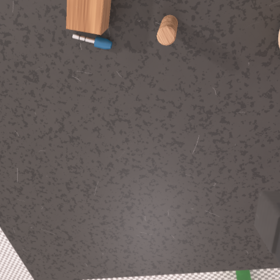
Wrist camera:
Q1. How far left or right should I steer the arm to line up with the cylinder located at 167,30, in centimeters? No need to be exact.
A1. right 4 centimeters

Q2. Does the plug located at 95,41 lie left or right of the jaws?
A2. left

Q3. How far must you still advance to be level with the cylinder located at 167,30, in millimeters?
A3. 235 millimeters

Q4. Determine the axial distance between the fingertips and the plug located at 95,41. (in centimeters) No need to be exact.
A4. 30 centimeters

